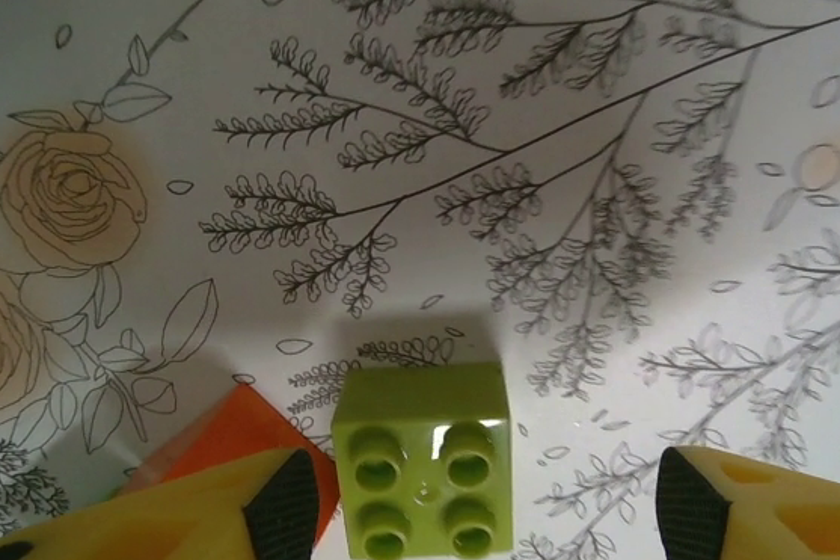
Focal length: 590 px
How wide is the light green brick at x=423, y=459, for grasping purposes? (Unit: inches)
~1.2 inches

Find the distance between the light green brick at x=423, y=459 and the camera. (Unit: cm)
~10.5 centimeters

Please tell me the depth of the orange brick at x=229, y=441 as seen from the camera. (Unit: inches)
~4.3 inches

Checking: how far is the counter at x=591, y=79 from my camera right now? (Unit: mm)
~103 millimeters

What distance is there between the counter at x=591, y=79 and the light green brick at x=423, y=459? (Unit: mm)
~73 millimeters

